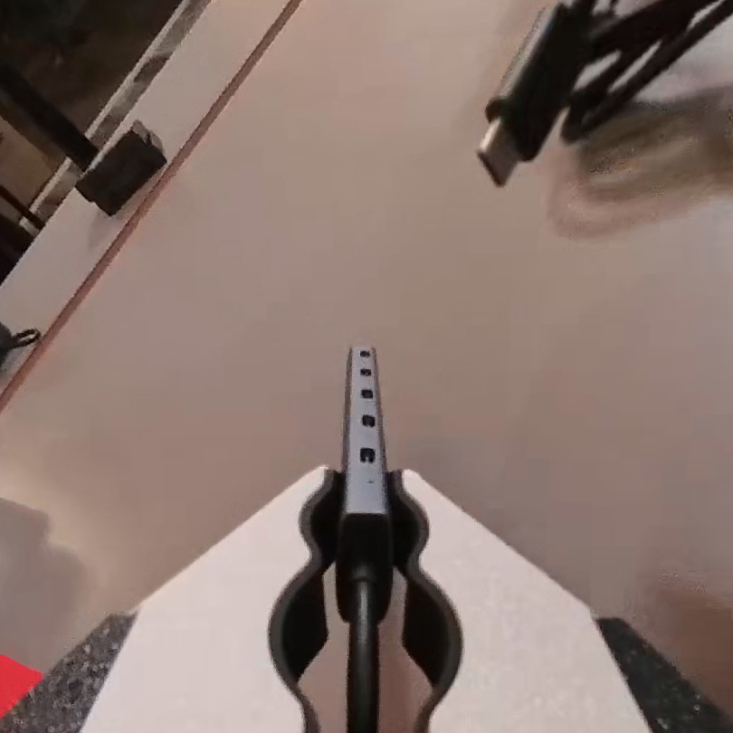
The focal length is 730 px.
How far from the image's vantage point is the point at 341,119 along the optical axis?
0.40 meters

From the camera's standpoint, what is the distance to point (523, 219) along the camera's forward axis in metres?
0.27

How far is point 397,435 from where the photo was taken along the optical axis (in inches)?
9.31

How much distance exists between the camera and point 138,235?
48.6 centimetres

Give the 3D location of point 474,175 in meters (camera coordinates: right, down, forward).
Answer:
(0.041, -0.066, 0.302)

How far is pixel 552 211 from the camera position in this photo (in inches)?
10.26

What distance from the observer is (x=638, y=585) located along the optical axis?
15.7cm

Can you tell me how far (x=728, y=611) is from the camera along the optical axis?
143 mm

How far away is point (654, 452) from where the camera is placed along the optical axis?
17.8 cm

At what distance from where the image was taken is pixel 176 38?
386.9cm
